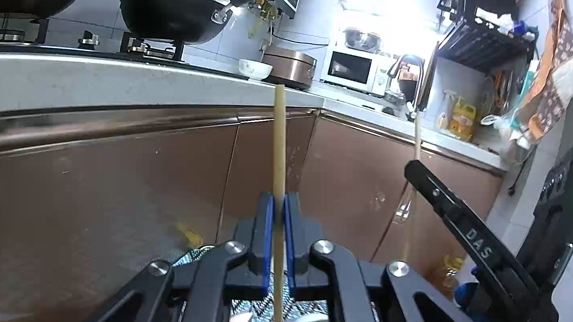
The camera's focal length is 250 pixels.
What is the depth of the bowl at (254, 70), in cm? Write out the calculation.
Physical size ≈ 16.3 cm
Opposite edges: (238, 66), (269, 74)
Size in the image = √((269 - 238)² + (74 - 66)²) = 32 px
Depth = focal length · physical size / size in the image = 250 · 16.3 / 32 = 127.3 cm
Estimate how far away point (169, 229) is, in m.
0.352
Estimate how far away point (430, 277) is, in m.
0.832
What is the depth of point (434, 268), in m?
0.823
